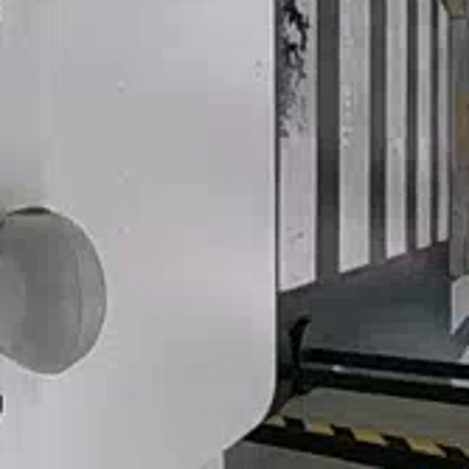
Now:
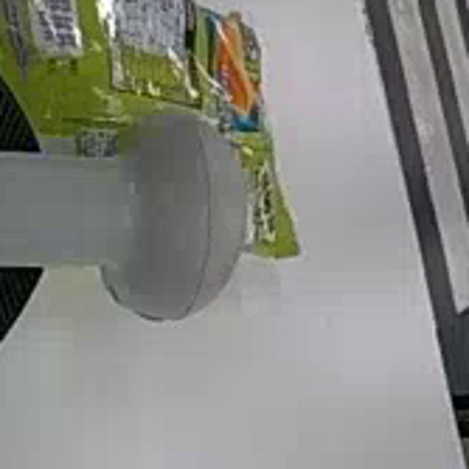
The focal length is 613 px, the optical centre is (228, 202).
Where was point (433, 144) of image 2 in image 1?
[353, 108]
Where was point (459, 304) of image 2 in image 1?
[342, 265]
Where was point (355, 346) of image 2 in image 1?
[158, 142]
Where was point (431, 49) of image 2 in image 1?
[372, 12]
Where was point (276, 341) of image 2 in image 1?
[31, 65]
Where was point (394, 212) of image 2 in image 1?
[255, 31]
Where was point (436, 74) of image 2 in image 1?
[371, 39]
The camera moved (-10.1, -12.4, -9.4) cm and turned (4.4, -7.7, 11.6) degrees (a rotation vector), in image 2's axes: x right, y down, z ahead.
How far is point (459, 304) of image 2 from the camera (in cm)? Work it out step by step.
In image 1: (342, 265)
Lens distortion: small
Without the rotation = (342, 265) rotated by (-4.4, 7.7, -11.6) degrees = (447, 282)
Parallax in y = 282 − 304 = -22 px
Pixels from centre = 282 − 202 = 80 px
Depth = (focal length × move down − pixels from centre × move ahead) ÷ parallax = (613 × (-12.4) − 80 × (-9.4)) ÷ (-22) = (-7601.2 − (-752)) ÷ (-22) = -6849.2 ÷ (-22) = 311.3 cm
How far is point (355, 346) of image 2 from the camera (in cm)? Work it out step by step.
In image 1: (158, 142)
Lens distortion: small
Without the rotation = (158, 142) rotated by (-4.4, 7.7, -11.6) degrees = (235, 196)
Parallax in y = 196 − 346 = -150 px
Pixels from centre = 196 − 202 = -6 px
Depth = (focal length × move down − pixels from centre × move ahead) ÷ parallax = (613 × (-12.4) − (-6) × (-9.4)) ÷ (-150) = (-7601.2 − 56.4) ÷ (-150) = -7657.6 ÷ (-150) = 51.1 cm
